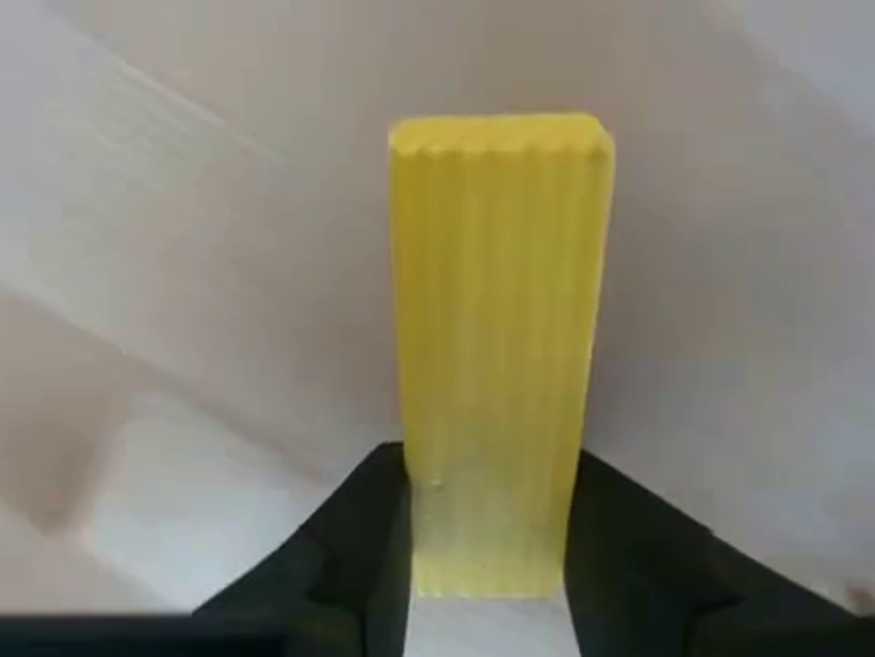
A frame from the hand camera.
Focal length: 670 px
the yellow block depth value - 8 cm
